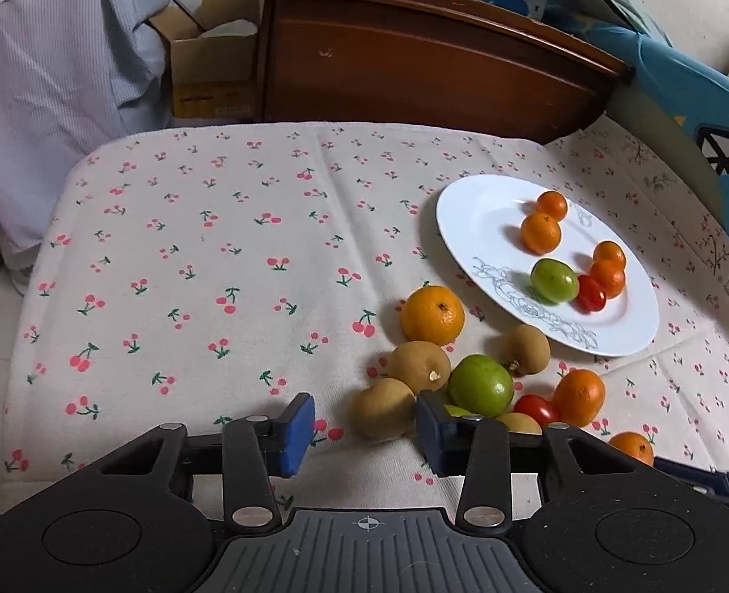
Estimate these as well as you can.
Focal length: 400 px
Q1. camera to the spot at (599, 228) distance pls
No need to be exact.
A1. 33 cm, roughly.

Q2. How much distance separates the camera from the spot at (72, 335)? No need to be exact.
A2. Approximately 17 cm.

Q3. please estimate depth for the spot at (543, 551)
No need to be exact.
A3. Somewhere near 5 cm.

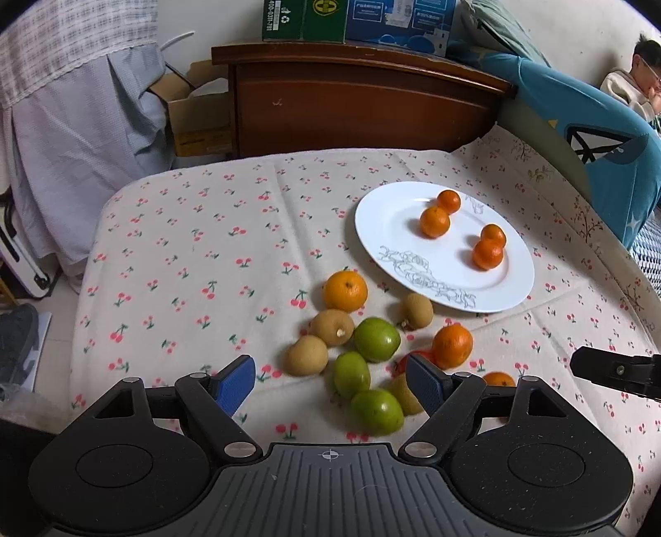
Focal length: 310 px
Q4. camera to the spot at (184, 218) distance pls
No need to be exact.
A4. 30 cm, roughly.

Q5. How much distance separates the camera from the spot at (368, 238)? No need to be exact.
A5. Approximately 29 cm.

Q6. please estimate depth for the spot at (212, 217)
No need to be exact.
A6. Somewhere near 31 cm.

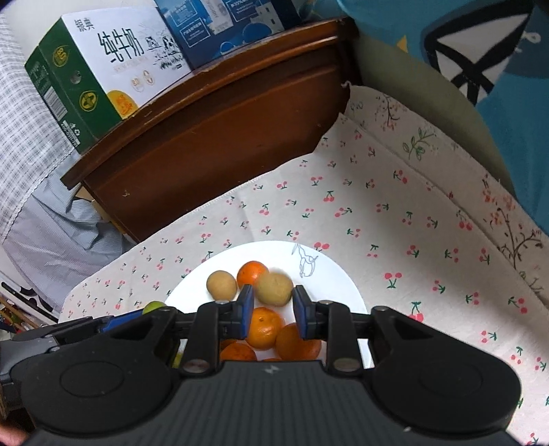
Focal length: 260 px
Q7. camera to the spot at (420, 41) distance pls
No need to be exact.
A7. 12 cm, roughly.

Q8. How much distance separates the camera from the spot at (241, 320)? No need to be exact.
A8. Approximately 10 cm.

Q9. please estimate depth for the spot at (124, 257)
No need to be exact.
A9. Somewhere near 36 cm.

